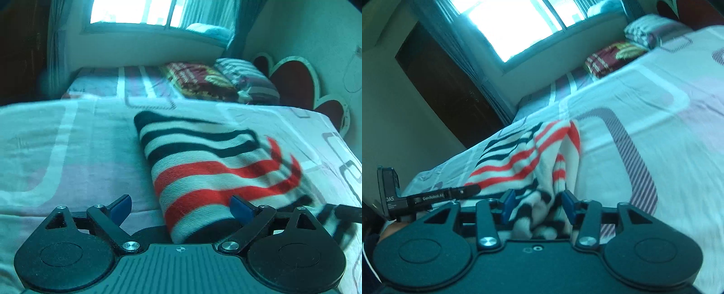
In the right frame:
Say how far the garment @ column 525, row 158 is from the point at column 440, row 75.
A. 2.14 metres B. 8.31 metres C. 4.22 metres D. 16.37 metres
A
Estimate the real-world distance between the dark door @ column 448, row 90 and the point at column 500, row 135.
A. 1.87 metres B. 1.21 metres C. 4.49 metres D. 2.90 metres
A
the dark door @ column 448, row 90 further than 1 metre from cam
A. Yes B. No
A
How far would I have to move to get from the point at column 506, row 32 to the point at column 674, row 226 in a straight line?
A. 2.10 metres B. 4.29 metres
A
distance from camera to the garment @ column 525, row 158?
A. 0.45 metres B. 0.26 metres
B
